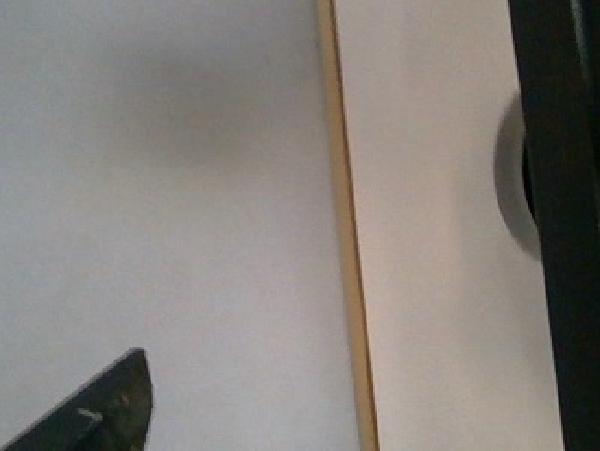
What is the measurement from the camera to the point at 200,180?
24.4 cm

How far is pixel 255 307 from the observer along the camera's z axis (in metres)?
0.246

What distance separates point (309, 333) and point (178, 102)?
0.088 metres

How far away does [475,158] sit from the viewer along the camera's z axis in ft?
0.569

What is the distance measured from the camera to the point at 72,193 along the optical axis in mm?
230

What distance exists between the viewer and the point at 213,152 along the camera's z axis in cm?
24.7

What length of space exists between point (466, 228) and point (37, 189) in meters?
0.128

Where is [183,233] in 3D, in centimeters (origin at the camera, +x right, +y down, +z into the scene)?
(-3.7, 0.3, 24.0)

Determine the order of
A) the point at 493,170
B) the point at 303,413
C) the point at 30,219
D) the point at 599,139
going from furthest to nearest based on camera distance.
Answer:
the point at 303,413 > the point at 30,219 > the point at 493,170 > the point at 599,139

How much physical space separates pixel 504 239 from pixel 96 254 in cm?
12.6

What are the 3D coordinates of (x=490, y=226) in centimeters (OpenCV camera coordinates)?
(4.5, 0.0, 17.0)

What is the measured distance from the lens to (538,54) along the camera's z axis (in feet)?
0.325

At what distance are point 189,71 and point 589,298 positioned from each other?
0.597 ft

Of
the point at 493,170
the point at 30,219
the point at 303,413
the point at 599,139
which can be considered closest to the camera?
the point at 599,139

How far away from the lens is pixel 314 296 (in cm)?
25.3

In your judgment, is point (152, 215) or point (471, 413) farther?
point (152, 215)

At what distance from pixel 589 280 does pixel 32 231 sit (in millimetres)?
176

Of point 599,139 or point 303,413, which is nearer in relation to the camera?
point 599,139

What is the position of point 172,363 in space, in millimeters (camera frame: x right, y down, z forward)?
(-39, 42, 234)

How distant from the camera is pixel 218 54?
251 mm

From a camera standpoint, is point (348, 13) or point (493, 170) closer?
point (493, 170)

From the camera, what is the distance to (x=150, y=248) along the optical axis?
0.236 m

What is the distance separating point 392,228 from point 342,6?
3.07 inches
